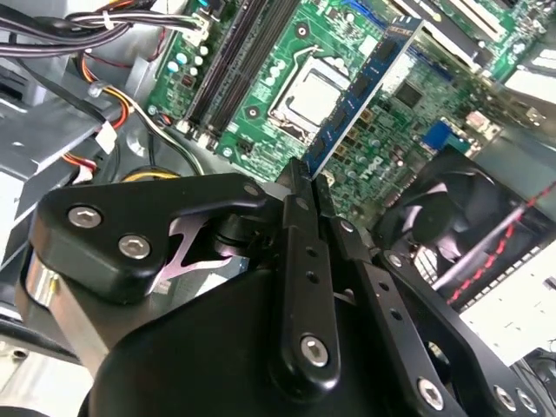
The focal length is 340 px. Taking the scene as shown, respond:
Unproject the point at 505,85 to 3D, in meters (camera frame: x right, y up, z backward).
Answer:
(0.193, 0.102, -0.287)

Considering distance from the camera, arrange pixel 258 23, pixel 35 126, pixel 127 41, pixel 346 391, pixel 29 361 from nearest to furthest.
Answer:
1. pixel 346 391
2. pixel 35 126
3. pixel 258 23
4. pixel 127 41
5. pixel 29 361

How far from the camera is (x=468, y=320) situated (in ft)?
0.675

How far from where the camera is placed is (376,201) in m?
0.343

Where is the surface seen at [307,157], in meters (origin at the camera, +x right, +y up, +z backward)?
(0.015, 0.024, -0.169)

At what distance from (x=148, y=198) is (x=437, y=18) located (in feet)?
0.661

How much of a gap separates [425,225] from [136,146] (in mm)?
257

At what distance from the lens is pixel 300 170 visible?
0.155 m

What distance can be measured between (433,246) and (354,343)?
0.586 feet

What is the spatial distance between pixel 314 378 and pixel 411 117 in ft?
0.945

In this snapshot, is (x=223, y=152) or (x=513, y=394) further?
(x=223, y=152)

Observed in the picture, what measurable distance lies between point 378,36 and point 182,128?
6.74 inches

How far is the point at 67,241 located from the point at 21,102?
300 millimetres

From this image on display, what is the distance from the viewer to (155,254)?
0.073m

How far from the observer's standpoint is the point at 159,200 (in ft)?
0.291

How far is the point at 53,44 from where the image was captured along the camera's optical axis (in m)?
0.207

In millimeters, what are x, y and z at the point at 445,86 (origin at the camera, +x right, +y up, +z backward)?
(142, 101, -288)

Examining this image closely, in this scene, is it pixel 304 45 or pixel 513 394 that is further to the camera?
pixel 304 45

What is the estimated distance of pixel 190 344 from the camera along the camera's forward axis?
62mm

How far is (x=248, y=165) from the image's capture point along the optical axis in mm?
320

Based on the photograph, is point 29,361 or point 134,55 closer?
point 134,55

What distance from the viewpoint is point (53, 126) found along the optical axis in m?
0.207

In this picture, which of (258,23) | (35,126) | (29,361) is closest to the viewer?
(35,126)
